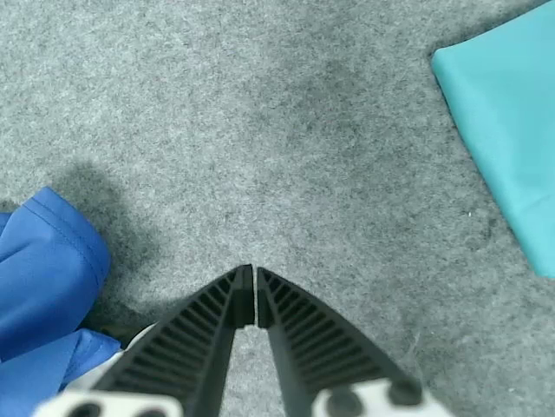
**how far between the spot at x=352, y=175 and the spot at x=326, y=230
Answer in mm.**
40 mm

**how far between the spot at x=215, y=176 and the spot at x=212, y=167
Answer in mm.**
7 mm

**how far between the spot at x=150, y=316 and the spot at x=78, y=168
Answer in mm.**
115 mm

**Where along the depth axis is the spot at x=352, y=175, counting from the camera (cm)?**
25.6 cm

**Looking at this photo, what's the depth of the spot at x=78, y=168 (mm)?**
277 mm

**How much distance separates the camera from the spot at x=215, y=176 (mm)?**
267 mm

